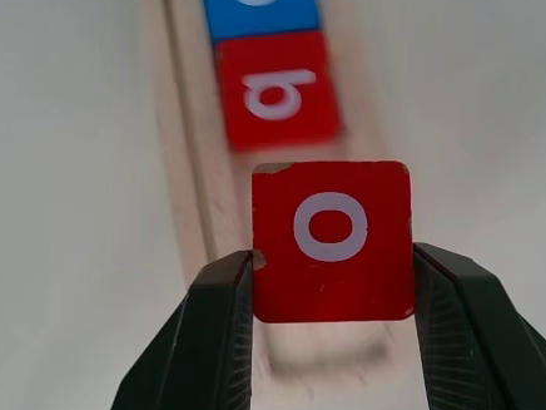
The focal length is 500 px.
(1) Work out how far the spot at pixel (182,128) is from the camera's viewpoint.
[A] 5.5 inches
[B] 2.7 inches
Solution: [A]
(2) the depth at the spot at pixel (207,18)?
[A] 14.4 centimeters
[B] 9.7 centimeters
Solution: [A]
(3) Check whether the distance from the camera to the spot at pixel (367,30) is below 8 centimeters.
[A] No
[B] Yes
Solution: [A]
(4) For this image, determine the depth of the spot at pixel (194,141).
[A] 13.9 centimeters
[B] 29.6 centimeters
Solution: [A]
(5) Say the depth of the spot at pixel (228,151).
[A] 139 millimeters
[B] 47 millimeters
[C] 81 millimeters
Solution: [A]
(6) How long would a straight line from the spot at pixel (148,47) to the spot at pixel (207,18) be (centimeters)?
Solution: 1.9 centimeters
